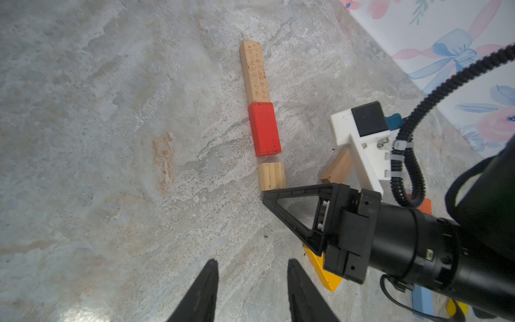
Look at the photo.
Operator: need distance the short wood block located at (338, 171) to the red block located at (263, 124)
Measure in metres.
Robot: I'd say 0.129 m.
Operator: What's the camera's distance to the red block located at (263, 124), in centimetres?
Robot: Looks like 21.1 cm.
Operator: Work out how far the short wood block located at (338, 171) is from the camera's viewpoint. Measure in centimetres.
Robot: The depth is 25.5 cm.
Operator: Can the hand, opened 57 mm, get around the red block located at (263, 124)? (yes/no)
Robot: Yes
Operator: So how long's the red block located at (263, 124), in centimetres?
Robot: That's around 6.0 cm.
